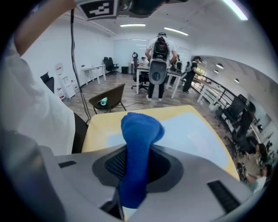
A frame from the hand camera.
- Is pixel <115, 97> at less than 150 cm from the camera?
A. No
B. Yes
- B. Yes
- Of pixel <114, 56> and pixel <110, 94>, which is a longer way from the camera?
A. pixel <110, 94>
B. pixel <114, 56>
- B. pixel <114, 56>
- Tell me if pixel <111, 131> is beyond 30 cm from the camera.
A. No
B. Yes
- A. No
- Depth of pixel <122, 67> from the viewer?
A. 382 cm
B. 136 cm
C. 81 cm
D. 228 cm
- A. 382 cm
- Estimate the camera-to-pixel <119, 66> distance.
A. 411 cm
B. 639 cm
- A. 411 cm
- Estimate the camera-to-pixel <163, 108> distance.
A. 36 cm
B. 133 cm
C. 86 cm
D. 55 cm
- A. 36 cm
